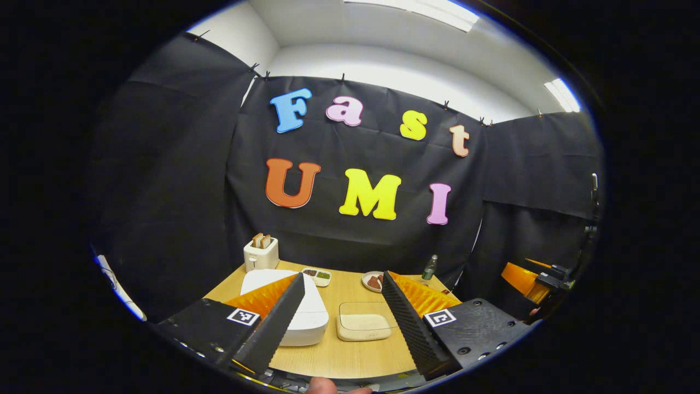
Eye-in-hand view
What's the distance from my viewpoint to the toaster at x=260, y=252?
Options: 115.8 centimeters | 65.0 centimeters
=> 65.0 centimeters
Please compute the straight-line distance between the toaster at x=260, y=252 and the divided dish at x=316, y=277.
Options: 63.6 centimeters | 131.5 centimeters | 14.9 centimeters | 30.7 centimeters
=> 30.7 centimeters
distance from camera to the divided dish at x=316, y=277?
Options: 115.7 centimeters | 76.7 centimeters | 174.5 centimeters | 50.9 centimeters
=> 76.7 centimeters
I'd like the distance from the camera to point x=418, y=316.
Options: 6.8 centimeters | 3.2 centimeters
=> 6.8 centimeters
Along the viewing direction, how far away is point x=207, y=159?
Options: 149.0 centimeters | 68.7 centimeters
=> 68.7 centimeters
